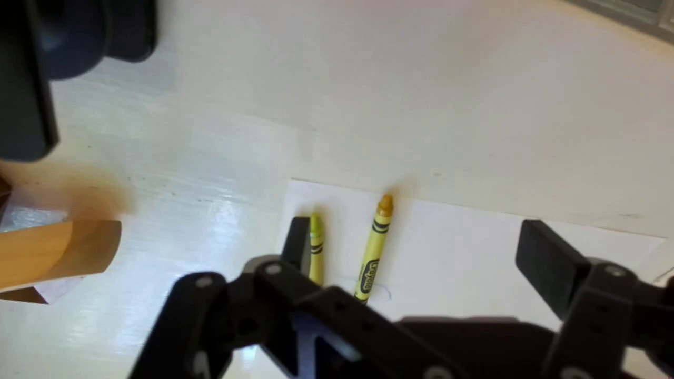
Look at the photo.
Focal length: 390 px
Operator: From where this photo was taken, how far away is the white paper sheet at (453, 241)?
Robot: Roughly 21.6 centimetres.
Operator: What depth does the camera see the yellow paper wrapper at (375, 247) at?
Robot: Depth: 20.8 centimetres.
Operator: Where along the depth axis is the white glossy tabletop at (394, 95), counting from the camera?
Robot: I'd say 15.9 centimetres.
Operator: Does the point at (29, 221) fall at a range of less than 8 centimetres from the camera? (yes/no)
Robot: No
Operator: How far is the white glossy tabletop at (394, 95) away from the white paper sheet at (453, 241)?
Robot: Somewhere around 9.7 centimetres.
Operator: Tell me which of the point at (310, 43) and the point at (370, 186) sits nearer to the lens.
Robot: The point at (310, 43) is in front.
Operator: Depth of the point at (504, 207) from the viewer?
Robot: Estimated at 20.1 centimetres.
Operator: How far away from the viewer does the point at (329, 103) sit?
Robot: 16.0 centimetres.
